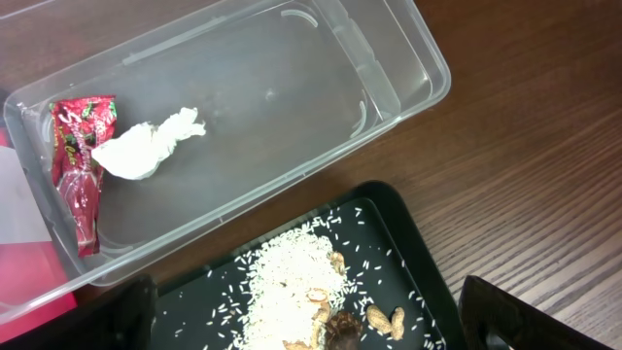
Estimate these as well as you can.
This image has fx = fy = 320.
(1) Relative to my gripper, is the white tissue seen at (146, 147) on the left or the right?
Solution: left
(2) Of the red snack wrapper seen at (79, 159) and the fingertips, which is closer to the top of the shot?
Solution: the red snack wrapper seen at (79, 159)
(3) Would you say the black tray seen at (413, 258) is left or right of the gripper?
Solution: right
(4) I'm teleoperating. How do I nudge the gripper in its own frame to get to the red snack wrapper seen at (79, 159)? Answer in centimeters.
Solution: left by 19.4 cm; down by 2.7 cm; forward by 17.1 cm
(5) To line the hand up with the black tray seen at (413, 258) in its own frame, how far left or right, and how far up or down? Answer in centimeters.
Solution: right by 9.1 cm; down by 11.0 cm
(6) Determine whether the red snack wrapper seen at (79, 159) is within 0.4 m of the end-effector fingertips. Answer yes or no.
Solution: yes
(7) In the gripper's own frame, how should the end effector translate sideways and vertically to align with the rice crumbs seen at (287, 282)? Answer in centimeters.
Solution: left by 1.9 cm; down by 13.0 cm
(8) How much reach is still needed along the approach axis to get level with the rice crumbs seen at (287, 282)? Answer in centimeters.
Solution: approximately 14.0 cm
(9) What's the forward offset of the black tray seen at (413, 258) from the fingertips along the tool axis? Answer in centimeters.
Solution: approximately 14.9 cm
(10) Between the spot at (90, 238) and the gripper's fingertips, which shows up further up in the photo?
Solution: the spot at (90, 238)
